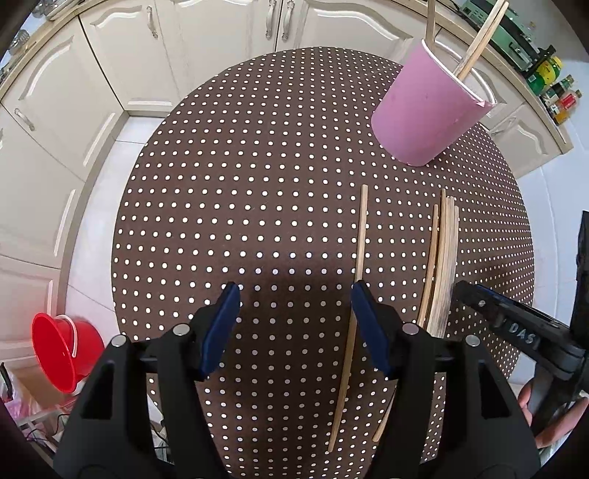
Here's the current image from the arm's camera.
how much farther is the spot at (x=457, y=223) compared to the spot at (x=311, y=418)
about 6 centimetres
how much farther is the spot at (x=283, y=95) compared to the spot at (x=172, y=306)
about 6 centimetres
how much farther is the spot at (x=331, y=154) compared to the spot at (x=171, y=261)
about 4 centimetres
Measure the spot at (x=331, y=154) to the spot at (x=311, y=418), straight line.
about 22 centimetres
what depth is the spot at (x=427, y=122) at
about 15 centimetres
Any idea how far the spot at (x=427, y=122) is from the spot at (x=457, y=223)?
about 11 centimetres
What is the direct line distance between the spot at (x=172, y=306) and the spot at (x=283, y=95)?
about 21 centimetres
